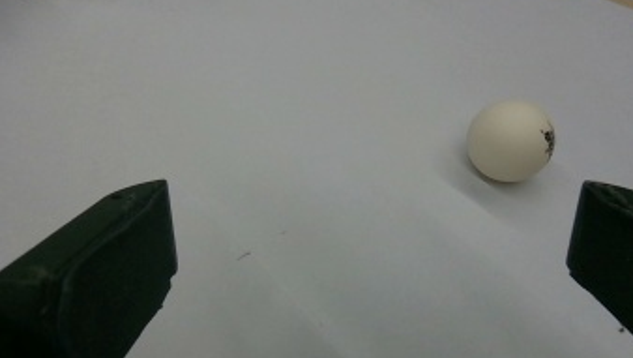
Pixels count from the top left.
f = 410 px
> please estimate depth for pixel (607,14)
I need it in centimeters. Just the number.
31.8
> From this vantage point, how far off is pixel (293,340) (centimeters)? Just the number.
14.7
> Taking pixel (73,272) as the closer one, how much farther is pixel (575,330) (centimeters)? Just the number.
9.4
